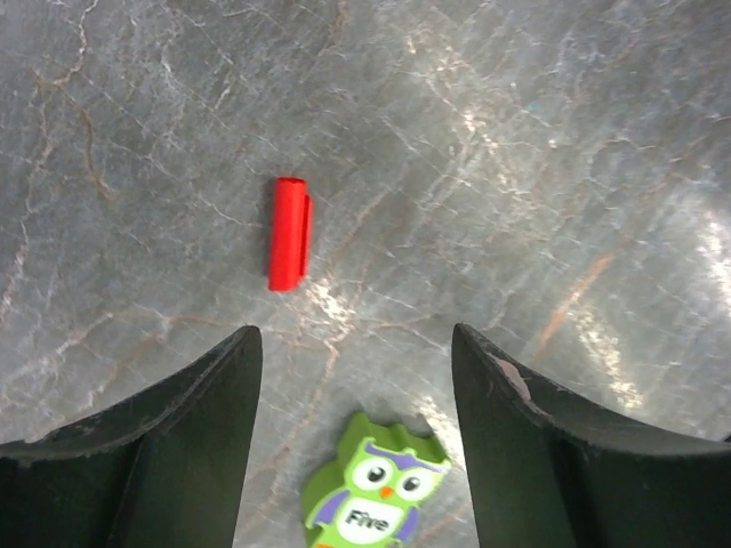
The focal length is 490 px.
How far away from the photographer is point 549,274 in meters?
0.225

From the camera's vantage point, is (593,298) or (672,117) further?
(593,298)

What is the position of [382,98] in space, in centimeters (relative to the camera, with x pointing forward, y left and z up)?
(18.1, -0.6, 6.4)

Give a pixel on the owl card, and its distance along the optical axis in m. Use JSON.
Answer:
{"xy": [375, 494], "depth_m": 0.221}

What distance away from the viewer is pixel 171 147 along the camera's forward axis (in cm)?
16.9

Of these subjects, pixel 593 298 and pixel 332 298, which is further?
pixel 593 298

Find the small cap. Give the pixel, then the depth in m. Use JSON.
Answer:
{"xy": [288, 233], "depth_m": 0.182}

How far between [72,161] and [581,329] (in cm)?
22.7

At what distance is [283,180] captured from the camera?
0.177 metres

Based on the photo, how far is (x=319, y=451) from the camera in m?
0.228

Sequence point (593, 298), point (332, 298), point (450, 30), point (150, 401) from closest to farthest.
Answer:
point (150, 401)
point (450, 30)
point (332, 298)
point (593, 298)

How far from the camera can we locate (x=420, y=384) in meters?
0.229

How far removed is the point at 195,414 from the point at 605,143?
19.5cm

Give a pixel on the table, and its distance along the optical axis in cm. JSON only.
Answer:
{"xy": [554, 137], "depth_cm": 20.3}

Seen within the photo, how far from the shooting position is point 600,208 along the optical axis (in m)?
0.220

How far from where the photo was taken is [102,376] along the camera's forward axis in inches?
7.51

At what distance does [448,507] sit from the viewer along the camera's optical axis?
26.1cm

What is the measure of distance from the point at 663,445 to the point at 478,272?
0.155 m

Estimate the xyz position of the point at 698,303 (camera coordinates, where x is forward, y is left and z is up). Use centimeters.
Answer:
(25.5, -17.2, -1.5)

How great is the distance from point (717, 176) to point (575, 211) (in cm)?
7.6
